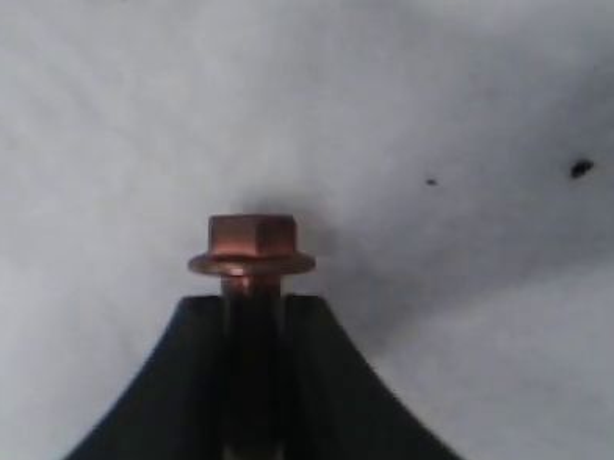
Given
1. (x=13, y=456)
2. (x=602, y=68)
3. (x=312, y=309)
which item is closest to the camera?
(x=312, y=309)

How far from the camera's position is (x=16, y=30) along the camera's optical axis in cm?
13.4

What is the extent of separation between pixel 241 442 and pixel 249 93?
0.06 m

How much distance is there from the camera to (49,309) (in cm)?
15.1

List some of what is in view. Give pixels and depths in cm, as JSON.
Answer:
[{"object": "bolt", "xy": [252, 252], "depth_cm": 11.7}]

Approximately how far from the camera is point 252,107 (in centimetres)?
13.7

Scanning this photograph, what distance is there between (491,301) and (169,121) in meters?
0.07

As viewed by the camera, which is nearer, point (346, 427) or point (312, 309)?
point (346, 427)

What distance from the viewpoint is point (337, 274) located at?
0.477 feet

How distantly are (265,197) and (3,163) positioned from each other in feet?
0.16

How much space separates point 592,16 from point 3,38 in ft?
0.34

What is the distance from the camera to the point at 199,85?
0.14 m

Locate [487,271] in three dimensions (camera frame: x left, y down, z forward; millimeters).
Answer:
(-32, 7, 144)

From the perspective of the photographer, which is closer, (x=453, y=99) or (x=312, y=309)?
(x=312, y=309)

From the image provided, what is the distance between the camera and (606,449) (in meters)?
0.15

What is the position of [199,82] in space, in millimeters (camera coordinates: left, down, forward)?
(19, -26, 136)

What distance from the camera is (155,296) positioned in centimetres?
14.9

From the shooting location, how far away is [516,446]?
15.4 cm
